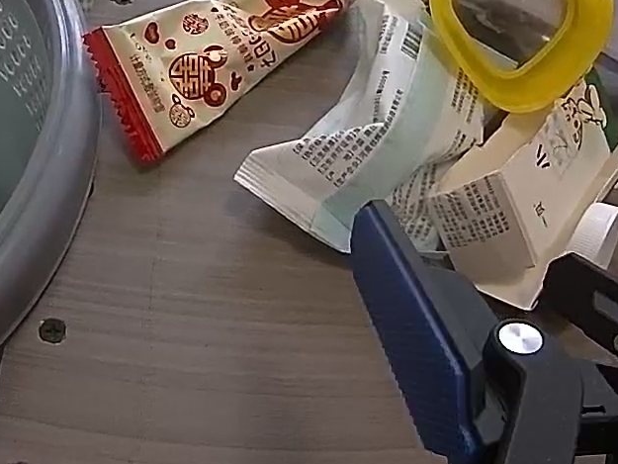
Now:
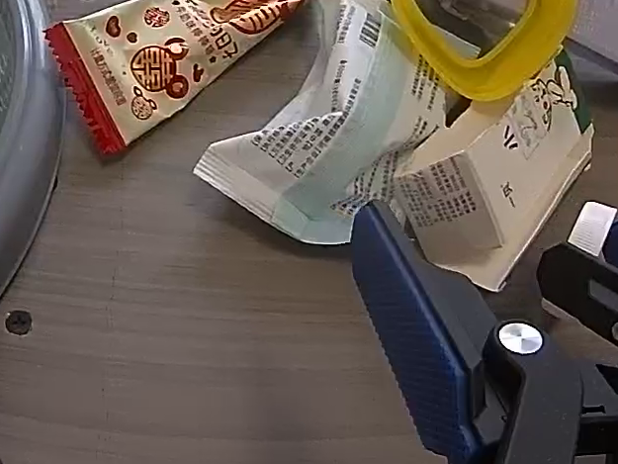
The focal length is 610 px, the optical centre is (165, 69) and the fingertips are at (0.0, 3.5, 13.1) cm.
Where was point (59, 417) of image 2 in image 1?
[92, 425]
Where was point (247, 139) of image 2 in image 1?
[288, 148]
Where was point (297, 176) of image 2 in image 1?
[337, 186]
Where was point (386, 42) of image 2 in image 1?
[426, 53]
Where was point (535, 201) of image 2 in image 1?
[566, 220]
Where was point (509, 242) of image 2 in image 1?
[541, 262]
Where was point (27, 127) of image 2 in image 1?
[65, 131]
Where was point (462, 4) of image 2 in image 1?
[498, 16]
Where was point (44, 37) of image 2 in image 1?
[81, 41]
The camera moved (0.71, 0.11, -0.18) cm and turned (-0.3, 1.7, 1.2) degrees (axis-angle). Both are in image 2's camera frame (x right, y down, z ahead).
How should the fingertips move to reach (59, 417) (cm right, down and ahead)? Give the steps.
Match in image 1: (92, 425)
Lens distortion: too large to triangulate
Depth ~ 15.3 cm
Right of the camera ~ -3.1 cm
Down from the camera ~ 10.0 cm
Offset = (right, down, depth) - fingertips = (-3.1, 10.0, 15.3) - (0.0, 3.5, 13.1) = (-3.1, 6.5, 2.2) cm
Would the fingertips close on that exact spot? no
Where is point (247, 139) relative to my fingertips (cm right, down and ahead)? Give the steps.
Match in image 1: (288, 148)
Lens distortion: small
Without the rotation = (288, 148) rotated by (0.3, -1.7, -1.2) degrees = (271, 142)
Disparity in x = 271 - 247 = 24 px
Pixels from centre = 271 - 165 = 106 px
Depth = (focal length * move right - pixels from centre * move ahead) / disparity = (610 * 0.71 - 106 * (-0.18)) / 24 = (433.1 - (-19.08)) / 24 = 452.18 / 24 = 18.8 cm
Right of the camera = (x - centre x) * depth / focal length = (247 - 165) * 18.8 / 610 = 2.5 cm
Down from the camera = (y - centre y) * depth / focal length = (139 - 69) * 18.8 / 610 = 2.2 cm
Offset = (right, down, depth) - fingertips = (2.5, 2.2, 18.8) - (0.0, 3.5, 13.1) = (2.5, -1.3, 5.7) cm
Would the fingertips close on that exact spot? no
